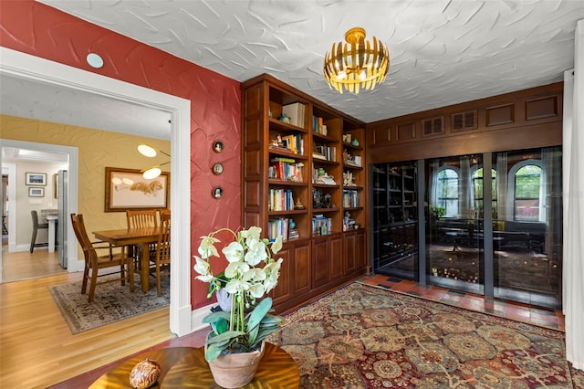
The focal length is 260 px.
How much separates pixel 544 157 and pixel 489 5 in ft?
7.97

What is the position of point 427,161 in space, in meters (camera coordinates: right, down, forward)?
(2.13, -0.52, 4.09)

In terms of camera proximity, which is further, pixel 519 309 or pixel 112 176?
pixel 112 176

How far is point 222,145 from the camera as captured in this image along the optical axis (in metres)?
2.89

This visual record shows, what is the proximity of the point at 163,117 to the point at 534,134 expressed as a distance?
5.25 meters

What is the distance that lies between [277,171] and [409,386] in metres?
2.36

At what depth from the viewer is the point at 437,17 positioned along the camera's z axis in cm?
196

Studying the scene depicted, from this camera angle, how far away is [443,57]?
2504 millimetres

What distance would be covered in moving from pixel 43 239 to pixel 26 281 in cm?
369

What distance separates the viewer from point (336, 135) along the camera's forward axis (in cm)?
401

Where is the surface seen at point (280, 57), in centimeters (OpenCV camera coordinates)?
(-11, -132, 252)

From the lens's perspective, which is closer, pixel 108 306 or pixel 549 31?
pixel 549 31

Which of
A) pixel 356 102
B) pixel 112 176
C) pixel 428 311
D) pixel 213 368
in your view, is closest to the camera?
pixel 213 368

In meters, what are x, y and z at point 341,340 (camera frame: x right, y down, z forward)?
(0.46, 1.36, 2.42)

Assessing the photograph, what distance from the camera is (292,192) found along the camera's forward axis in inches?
142

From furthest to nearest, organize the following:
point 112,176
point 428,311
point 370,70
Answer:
1. point 112,176
2. point 428,311
3. point 370,70

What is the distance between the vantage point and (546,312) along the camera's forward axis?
9.98 feet

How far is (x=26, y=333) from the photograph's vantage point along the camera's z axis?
256 centimetres

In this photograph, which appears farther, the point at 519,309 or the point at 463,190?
the point at 463,190

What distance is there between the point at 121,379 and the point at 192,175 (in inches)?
70.6

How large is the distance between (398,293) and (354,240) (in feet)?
3.34

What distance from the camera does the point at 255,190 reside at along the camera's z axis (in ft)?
9.70

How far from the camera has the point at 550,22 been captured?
2.00 meters
